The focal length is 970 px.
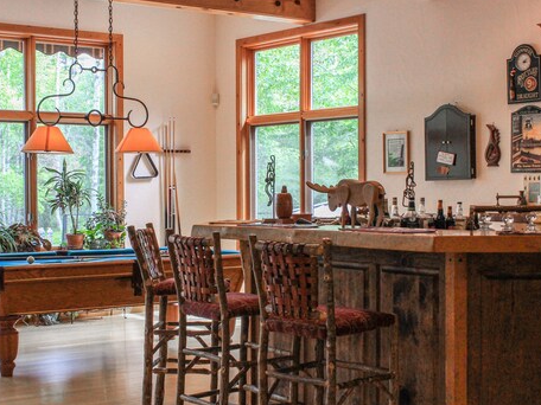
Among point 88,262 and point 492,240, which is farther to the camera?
point 88,262

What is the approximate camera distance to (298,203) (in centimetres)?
1028

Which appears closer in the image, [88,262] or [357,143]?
[88,262]

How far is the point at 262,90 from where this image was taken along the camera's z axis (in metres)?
10.7

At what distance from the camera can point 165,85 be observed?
35.5ft

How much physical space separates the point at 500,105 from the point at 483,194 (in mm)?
748

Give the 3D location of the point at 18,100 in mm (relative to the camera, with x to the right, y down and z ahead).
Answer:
(-2579, -1051, 9894)

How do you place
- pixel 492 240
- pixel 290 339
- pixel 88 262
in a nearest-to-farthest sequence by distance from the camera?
1. pixel 492 240
2. pixel 290 339
3. pixel 88 262

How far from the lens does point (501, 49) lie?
8.01 meters

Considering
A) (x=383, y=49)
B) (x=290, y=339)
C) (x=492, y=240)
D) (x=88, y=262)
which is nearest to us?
(x=492, y=240)

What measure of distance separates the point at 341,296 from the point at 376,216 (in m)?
0.48

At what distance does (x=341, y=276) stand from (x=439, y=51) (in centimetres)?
416

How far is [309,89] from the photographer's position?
1017cm

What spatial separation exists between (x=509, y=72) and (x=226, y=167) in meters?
4.06

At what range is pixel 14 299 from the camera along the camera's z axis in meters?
6.84

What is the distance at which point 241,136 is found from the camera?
10.8m

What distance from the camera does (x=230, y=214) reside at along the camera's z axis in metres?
11.1

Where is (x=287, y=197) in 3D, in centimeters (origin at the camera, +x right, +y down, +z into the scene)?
(10, -3, 548)

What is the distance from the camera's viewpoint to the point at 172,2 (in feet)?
29.9

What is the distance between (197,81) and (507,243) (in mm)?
7322

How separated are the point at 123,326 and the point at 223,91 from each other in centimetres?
306

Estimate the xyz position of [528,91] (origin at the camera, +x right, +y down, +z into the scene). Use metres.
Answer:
(2.03, -0.87, 7.75)
